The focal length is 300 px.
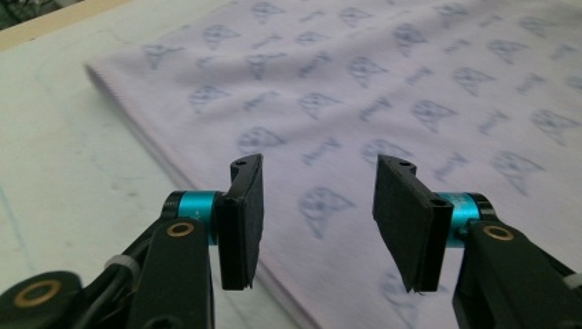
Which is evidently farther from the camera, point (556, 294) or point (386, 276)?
point (386, 276)

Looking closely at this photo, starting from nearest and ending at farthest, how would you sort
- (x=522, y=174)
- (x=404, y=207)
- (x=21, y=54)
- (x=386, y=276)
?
1. (x=404, y=207)
2. (x=386, y=276)
3. (x=522, y=174)
4. (x=21, y=54)

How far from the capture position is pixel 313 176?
7.37 inches

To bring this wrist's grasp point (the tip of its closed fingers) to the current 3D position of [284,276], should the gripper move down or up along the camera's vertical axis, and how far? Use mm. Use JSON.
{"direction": "down", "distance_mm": 51}

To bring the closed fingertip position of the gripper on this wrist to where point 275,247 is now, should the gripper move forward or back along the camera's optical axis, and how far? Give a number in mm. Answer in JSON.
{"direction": "forward", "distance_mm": 49}

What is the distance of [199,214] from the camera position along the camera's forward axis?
8.0 cm

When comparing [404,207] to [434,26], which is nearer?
[404,207]

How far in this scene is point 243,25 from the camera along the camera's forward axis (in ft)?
0.907

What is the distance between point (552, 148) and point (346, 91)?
0.468 feet

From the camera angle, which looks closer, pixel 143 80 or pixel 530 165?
pixel 530 165

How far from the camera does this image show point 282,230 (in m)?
0.168

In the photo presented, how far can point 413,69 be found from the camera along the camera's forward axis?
240mm

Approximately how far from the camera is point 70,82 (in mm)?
237

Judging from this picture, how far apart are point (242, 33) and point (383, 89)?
0.137 metres

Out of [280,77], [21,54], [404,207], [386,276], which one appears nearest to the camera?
[404,207]

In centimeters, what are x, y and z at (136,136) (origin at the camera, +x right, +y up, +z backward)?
(-10.7, 2.0, -20.6)

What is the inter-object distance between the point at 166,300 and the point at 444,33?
30.3cm

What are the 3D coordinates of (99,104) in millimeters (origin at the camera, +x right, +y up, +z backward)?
(-145, 45, -223)

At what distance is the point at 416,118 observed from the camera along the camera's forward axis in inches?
8.34

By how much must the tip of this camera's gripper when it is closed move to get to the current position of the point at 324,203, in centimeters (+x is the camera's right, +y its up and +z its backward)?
(1.0, -1.6, -6.3)

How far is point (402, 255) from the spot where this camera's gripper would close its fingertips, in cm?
4.1

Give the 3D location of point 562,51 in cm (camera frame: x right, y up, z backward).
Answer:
(22.9, 9.6, -25.1)

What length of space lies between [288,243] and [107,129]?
153mm

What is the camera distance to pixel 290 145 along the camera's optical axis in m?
0.200

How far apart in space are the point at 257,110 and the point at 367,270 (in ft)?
0.430

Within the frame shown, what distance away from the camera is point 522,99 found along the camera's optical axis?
0.726 ft

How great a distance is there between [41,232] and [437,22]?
0.345 m
